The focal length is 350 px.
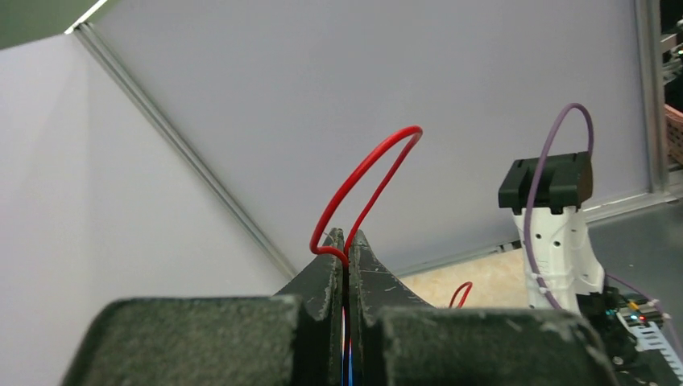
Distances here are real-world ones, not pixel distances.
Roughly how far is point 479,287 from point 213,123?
78.9 centimetres

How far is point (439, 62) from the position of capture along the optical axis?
728mm

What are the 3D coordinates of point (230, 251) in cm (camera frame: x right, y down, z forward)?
(-32.6, 16.3, 97.3)

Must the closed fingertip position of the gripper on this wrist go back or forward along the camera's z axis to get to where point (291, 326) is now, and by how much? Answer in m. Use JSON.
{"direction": "back", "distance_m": 0.113}

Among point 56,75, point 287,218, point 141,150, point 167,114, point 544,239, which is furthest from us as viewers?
point 287,218

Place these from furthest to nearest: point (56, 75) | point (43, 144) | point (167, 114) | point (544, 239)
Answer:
point (167, 114)
point (56, 75)
point (43, 144)
point (544, 239)

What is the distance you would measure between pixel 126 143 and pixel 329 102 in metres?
0.48

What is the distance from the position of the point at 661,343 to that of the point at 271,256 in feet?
3.07

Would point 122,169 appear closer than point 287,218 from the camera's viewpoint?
Yes

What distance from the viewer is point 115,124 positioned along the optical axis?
79.1 centimetres

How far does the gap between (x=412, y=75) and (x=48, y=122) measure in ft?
2.42

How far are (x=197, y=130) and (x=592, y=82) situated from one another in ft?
3.01

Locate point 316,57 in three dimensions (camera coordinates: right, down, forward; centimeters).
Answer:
(-6.8, -29.6, 75.7)

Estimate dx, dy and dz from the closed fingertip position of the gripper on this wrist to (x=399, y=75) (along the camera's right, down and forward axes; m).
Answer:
(0.115, -0.274, 0.607)

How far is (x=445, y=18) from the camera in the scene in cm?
68.1

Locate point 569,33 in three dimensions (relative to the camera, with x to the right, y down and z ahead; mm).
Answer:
(431, -310, 665)

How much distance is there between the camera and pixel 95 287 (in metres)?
0.65

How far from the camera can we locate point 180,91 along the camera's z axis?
2.780 ft

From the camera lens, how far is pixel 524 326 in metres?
0.03

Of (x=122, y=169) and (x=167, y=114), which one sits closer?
(x=122, y=169)

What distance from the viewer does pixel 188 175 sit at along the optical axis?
92.8cm

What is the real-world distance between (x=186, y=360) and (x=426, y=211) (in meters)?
0.95

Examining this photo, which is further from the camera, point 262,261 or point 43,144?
point 262,261

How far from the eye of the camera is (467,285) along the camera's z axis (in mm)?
887

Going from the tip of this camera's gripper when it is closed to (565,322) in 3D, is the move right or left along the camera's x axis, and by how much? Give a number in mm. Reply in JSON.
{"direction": "right", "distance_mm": 21}

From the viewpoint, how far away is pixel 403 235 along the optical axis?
39.73 inches

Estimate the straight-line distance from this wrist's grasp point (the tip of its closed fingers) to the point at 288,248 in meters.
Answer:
0.98
